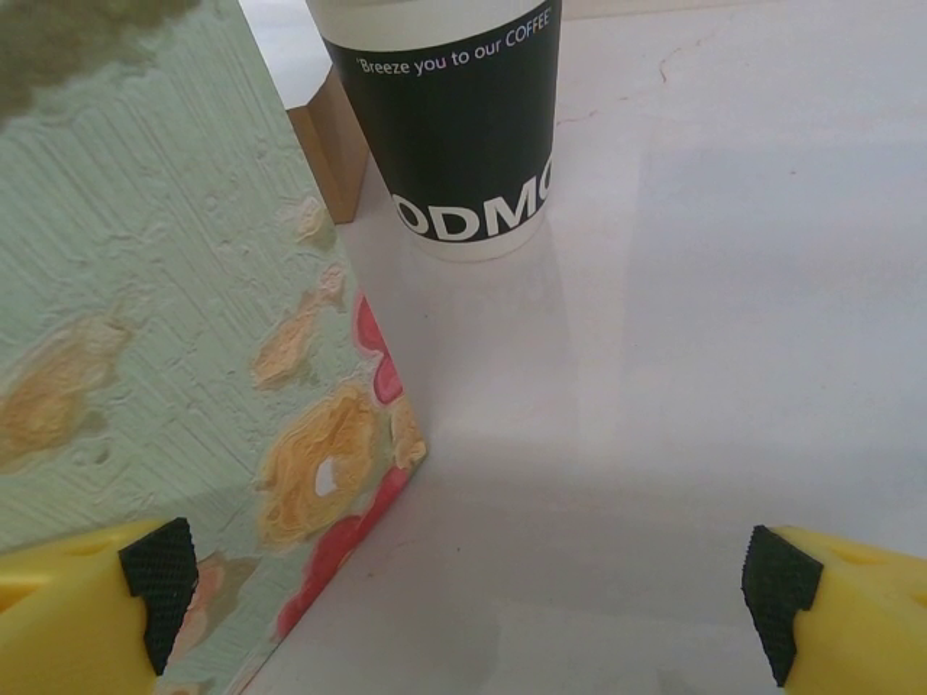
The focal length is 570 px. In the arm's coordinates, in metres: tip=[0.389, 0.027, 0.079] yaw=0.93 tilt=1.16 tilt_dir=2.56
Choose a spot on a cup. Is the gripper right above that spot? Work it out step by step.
Cup: at (449, 80)
Going straight down, the gripper lands at: (505, 643)
Gap right in the picture: about -0.004 m
Gap up in the picture: about 0.136 m
Picture right, in the arm's axes = (cos(yaw), sin(yaw)) = (cos(0.93), sin(0.93)) = (0.598, 0.802)
Picture up, in the arm's axes = (-sin(yaw), cos(yaw)) = (-0.802, 0.598)
Move = gap right * picture right + gap up * picture up = -0.004 * (0.598, 0.802) + 0.136 * (-0.802, 0.598) = (-0.111, 0.078) m
Goal = tip + move = (0.389, 0.027) + (-0.111, 0.078) = (0.278, 0.105) m
Distance to move = sqrt((-0.111)^2 + 0.078^2) = 0.136 m
Lined up (within 0.02 m)? 0.136 >= 0.02, so no
